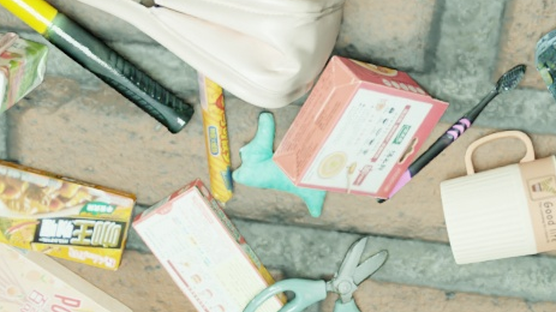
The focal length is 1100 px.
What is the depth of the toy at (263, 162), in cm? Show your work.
Edges: (240, 156), (326, 192)
True span ~ 8.9 cm
Span in the image = sqrt((326 - 240)**2 + (192 - 156)**2) = 93 px
Depth = focal length * true span / span in the image = 1100 * 8.9 / 93 = 105.3 cm
